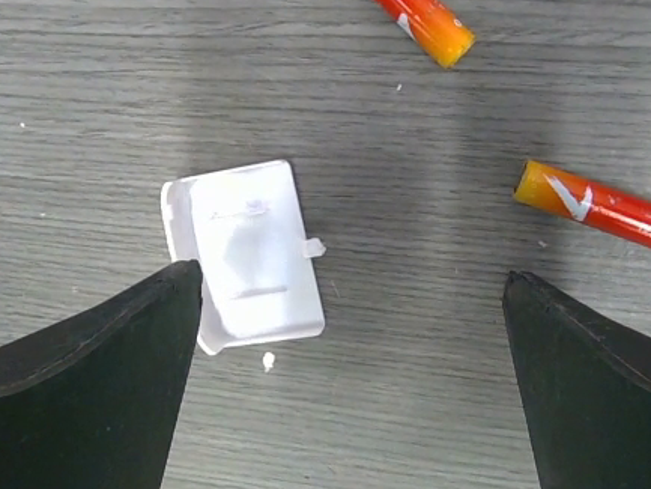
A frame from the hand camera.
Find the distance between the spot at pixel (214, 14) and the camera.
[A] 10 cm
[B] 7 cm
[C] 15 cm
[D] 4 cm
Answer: C
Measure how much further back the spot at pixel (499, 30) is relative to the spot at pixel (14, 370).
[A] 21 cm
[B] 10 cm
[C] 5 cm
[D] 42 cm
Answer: C
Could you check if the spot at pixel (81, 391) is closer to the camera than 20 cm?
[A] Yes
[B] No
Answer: A
